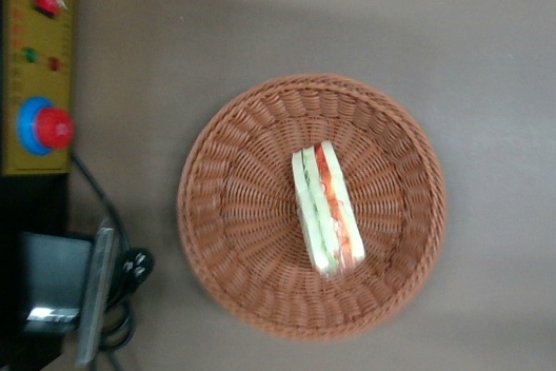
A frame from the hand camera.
basket (x, y): [231, 216]
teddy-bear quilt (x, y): Can't see any teddy-bear quilt.
